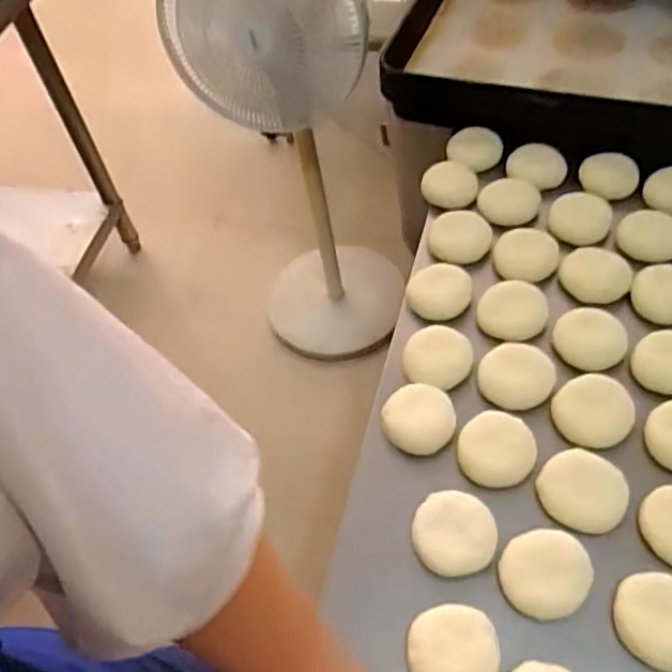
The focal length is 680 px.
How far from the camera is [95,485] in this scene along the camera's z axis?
0.28 meters

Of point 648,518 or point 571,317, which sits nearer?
point 648,518

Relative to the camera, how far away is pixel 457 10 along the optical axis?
1.00 meters

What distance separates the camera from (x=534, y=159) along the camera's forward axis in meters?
0.82

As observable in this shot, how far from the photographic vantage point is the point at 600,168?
776 millimetres

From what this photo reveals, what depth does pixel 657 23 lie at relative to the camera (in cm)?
92.5

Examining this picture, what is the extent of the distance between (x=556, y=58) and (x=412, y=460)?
0.57 m

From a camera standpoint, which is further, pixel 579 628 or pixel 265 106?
pixel 265 106

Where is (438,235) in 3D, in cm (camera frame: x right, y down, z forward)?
(11.5, -11.2, 76.3)

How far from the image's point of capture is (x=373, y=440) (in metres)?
0.63

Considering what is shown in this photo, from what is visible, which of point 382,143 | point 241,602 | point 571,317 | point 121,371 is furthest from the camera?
point 382,143

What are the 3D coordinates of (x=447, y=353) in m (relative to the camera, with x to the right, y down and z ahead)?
(0.108, 0.017, 0.652)

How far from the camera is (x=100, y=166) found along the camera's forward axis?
1790mm

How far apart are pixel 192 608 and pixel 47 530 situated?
0.08 m

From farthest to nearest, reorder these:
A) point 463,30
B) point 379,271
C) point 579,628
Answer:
point 379,271, point 463,30, point 579,628

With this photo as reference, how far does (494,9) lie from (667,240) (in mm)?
480

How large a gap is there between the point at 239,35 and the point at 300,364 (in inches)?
32.49

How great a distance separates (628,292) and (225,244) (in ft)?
4.85

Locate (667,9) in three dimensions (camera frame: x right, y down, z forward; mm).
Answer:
(472, -466, 953)

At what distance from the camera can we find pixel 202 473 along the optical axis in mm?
314

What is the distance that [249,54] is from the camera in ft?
3.72

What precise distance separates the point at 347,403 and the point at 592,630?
1.15 meters

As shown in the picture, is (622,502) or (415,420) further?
(415,420)
